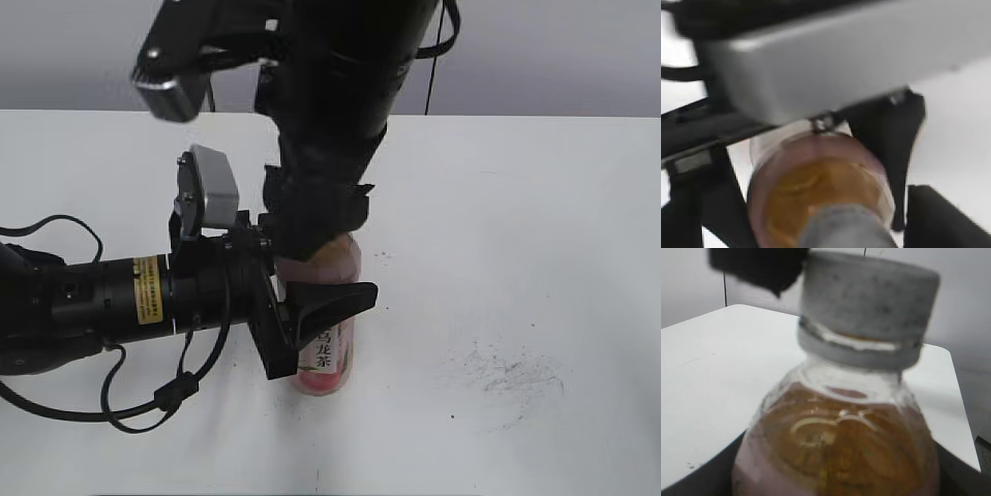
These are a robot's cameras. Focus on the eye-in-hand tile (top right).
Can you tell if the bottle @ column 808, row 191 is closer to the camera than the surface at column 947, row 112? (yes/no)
Yes
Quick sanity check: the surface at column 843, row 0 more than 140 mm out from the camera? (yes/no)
No
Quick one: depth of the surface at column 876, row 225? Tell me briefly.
About 111 mm from the camera.
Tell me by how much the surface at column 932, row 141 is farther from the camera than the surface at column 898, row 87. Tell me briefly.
My estimate is 250 mm.
